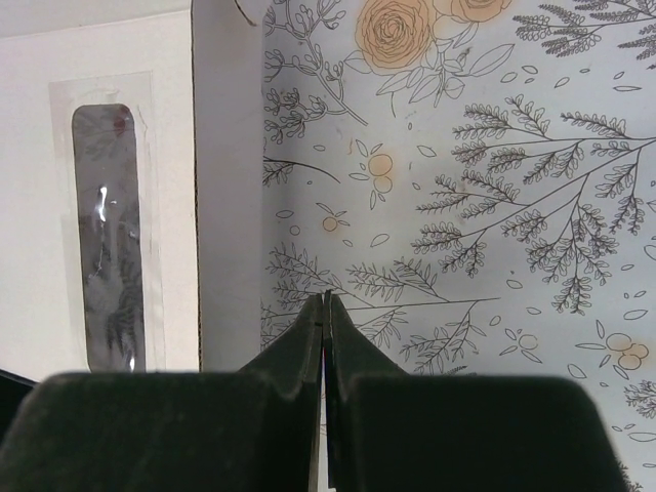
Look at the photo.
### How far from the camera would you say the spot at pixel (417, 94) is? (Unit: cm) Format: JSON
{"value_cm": 19.4}

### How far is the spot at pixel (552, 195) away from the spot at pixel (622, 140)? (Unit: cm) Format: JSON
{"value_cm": 3.3}

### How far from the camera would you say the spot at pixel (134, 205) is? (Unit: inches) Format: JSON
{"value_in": 7.8}

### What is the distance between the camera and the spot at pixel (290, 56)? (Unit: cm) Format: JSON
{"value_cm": 21.6}

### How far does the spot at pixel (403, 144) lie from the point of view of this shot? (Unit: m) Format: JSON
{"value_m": 0.201}

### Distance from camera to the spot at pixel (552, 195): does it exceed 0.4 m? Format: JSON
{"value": false}

